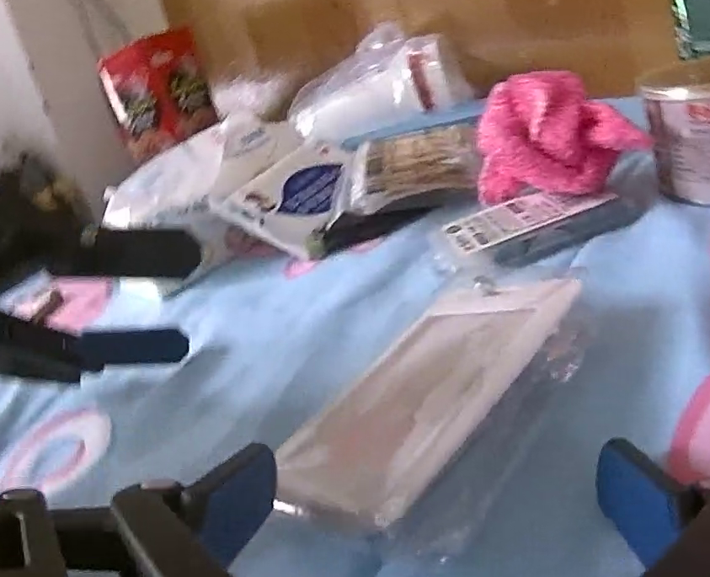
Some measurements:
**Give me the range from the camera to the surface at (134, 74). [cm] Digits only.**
61.9

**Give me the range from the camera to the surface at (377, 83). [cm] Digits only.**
51.4

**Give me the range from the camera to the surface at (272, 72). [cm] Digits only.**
72.9

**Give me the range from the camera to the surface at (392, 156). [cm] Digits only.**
34.5

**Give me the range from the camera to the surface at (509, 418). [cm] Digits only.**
17.0

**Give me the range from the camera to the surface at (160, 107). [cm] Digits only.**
62.8

